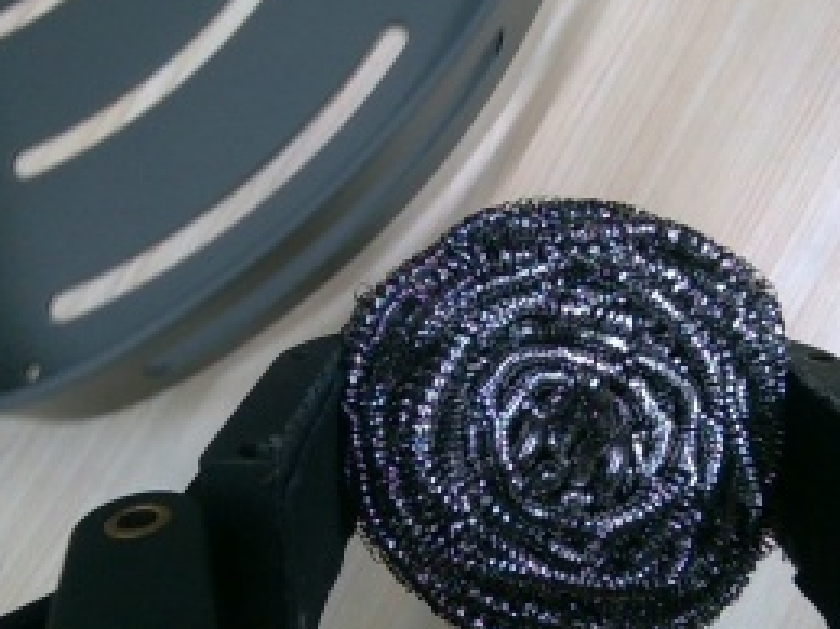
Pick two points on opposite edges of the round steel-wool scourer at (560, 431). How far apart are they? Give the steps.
Actual size ~ 5.2 cm
Opposite edges: (351, 431), (780, 431)
Apparent size = 780 - 351 = 429 px
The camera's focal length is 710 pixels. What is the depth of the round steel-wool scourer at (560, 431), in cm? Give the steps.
Depth = focal length * actual size / apparent size = 710 * 5.2 / 429 = 8.6 cm
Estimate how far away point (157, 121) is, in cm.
18.7
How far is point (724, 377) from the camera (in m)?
0.084
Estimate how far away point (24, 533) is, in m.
0.174
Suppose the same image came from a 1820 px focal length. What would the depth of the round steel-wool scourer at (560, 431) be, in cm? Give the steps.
Depth = focal length * actual size / apparent size = 1820 * 5.2 / 429 = 22.1 cm
